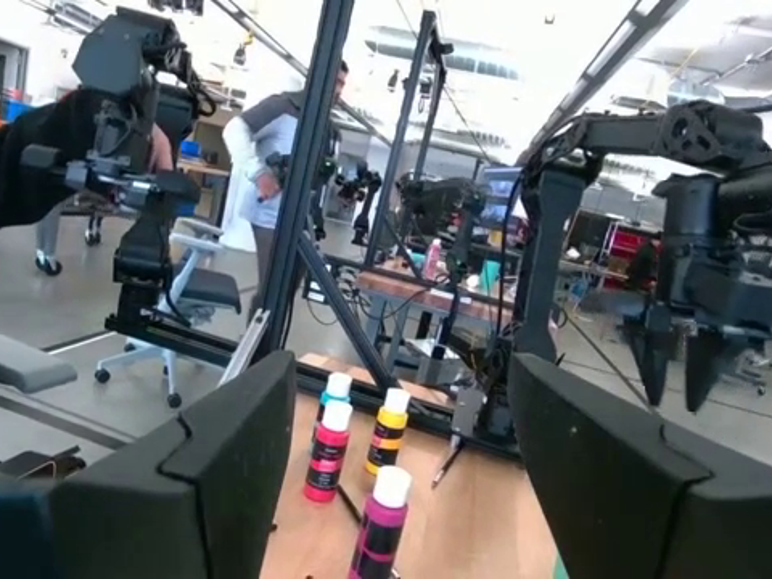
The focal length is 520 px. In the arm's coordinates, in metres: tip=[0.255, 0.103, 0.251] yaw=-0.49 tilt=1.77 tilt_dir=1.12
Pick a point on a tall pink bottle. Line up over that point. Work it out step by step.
Tall pink bottle: at (388, 500)
Going straight down, the gripper lands: below the image
Gap right in the image ≈ 0.051 m
Gap up in the image ≈ 0.272 m
Image right, in the arm's axes = (cos(yaw), sin(yaw)) = (cos(-0.49), sin(-0.49)) = (0.882, -0.471)
Image up, in the arm's axes = (-sin(yaw), cos(yaw)) = (0.471, 0.882)
Move = gap right × image right + gap up × image up = 0.051 × (0.882, -0.471) + 0.272 × (0.471, 0.882) = (0.173, 0.216) m
Goal = tip + move = (0.255, 0.103) + (0.173, 0.216) = (0.428, 0.319) m
Distance to move = √(0.173² + 0.216²) = 0.277 m
Lined up before moving (within 0.02 m)? 0.277 ≥ 0.02, so no
